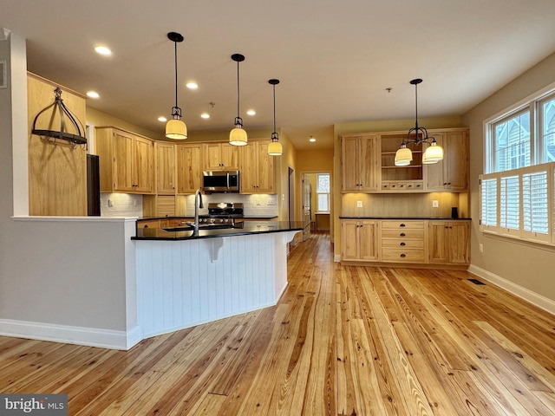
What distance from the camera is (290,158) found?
280 inches

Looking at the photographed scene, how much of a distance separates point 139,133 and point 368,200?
4.78 m

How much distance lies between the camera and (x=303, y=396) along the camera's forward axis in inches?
63.5

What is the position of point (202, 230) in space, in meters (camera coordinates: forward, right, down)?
(2.79, -0.75, 0.22)

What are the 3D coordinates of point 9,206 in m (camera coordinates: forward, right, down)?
(2.39, -2.32, -0.01)

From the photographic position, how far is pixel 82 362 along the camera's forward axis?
77.4 inches

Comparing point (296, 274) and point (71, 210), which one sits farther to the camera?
point (296, 274)

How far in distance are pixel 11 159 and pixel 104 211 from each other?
258 centimetres

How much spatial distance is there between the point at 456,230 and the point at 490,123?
5.54 feet

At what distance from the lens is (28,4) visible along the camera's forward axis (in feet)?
6.93

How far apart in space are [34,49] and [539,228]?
18.1ft

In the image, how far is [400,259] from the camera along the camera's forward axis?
15.6 feet

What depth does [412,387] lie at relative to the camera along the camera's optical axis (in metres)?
1.68

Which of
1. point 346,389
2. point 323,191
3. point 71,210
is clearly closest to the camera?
point 346,389

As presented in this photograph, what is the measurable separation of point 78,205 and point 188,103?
7.23 feet

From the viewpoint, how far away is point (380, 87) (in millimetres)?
3672

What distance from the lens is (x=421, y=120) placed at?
16.8ft

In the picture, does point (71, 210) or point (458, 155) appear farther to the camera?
point (458, 155)

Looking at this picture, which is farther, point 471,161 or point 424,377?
point 471,161

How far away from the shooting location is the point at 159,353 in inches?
82.2

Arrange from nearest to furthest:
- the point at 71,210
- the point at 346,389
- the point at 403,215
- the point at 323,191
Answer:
the point at 346,389 < the point at 71,210 < the point at 403,215 < the point at 323,191

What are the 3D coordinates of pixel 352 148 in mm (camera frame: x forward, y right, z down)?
(5047, 1364, -1080)

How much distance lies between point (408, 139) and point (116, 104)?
16.2ft
